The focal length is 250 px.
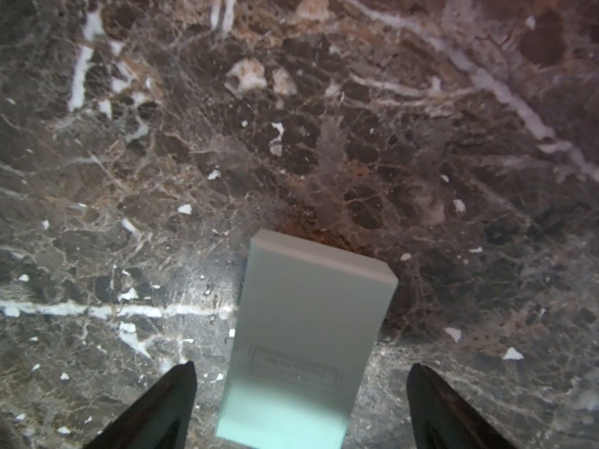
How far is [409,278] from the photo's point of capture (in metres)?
0.112

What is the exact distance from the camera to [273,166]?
0.358ft

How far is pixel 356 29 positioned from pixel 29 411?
0.815 feet

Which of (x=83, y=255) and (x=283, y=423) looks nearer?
(x=283, y=423)

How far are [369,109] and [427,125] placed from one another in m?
0.024

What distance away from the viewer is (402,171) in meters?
0.105

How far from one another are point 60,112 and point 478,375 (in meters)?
0.221

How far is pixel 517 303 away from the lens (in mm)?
110

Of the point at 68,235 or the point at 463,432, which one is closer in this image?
the point at 463,432

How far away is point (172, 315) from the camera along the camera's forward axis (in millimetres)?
124

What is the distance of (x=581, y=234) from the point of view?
0.103 metres

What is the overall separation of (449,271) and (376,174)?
0.051 m

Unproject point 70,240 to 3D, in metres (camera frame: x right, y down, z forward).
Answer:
(-0.111, 0.007, 0.122)

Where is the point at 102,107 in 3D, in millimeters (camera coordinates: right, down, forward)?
(-86, -47, 111)

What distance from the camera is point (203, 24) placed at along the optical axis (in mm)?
102

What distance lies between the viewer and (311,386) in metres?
0.093

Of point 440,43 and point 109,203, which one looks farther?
point 109,203

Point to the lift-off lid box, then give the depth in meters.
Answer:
(309, 318), 0.089 meters
